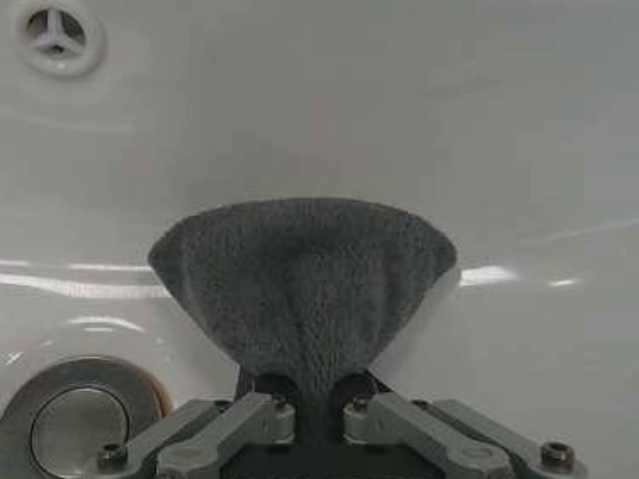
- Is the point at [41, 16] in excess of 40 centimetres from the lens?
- no
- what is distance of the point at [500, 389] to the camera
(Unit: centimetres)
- 23.7 centimetres
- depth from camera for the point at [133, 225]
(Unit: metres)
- 0.243 metres
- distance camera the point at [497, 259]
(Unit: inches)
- 9.9 inches
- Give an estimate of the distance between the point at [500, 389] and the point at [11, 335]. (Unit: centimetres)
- 17.9 centimetres
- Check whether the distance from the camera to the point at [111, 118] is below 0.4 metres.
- yes
